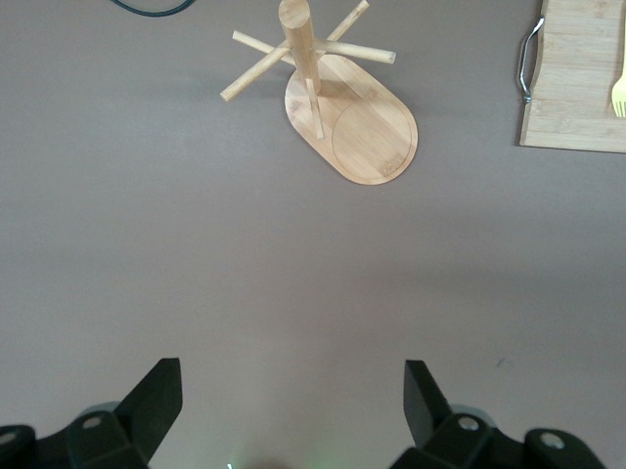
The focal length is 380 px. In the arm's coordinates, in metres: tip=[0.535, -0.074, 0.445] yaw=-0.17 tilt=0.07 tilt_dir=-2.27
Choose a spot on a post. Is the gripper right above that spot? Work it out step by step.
Post: at (298, 43)
Spot straight below the gripper: (319, 236)
Gap right in the picture ≈ -0.008 m
Gap up in the picture ≈ 0.204 m
Picture right, in the arm's axes = (cos(yaw), sin(yaw)) = (cos(-0.17), sin(-0.17)) = (0.986, -0.169)
Picture up, in the arm's axes = (-sin(yaw), cos(yaw)) = (0.169, 0.986)
Move = gap right × picture right + gap up × picture up = -0.008 × (0.986, -0.169) + 0.204 × (0.169, 0.986) = (0.027, 0.202) m
New position = tip + move = (0.535, -0.074) + (0.027, 0.202) = (0.562, 0.128) m
Distance to move = √(0.027² + 0.202²) = 0.204 m
Lined up (within 0.02 m)? 0.204 ≥ 0.02, so no
